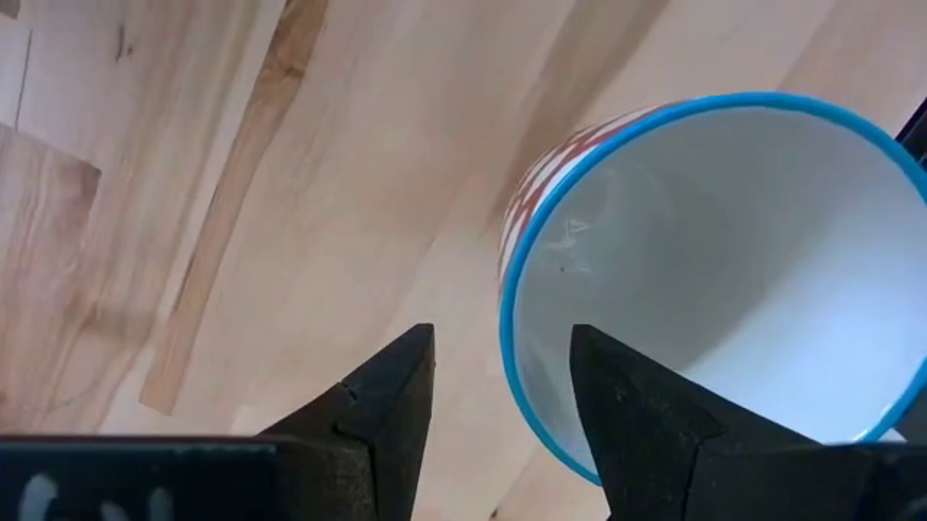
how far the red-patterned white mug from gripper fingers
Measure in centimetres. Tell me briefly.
My estimate: 7.2 cm.

